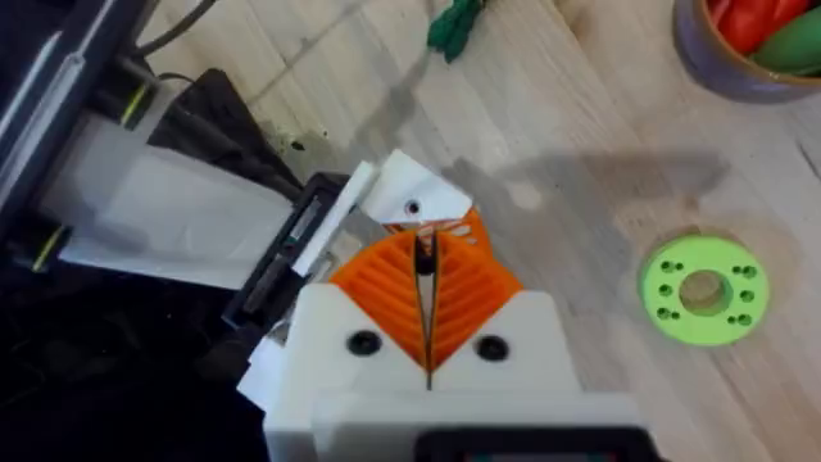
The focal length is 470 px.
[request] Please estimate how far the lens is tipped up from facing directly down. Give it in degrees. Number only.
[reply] 17
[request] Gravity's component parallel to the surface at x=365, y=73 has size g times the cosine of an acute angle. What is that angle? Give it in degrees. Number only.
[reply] 90
